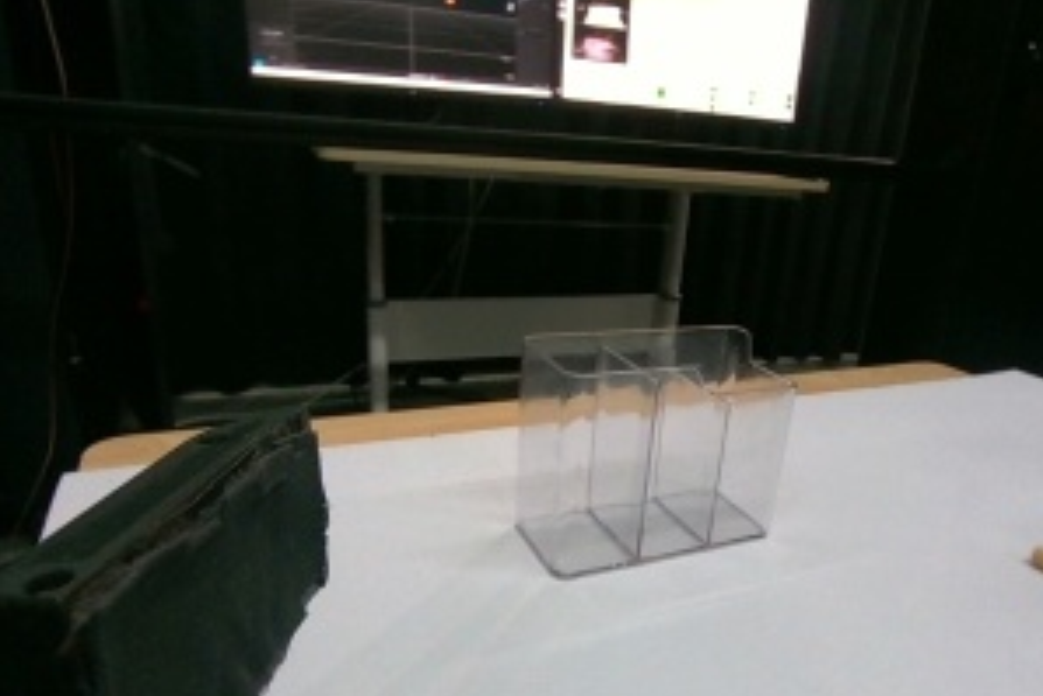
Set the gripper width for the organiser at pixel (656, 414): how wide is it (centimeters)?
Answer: 13.4cm
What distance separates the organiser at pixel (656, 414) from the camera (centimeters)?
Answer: 34.4cm
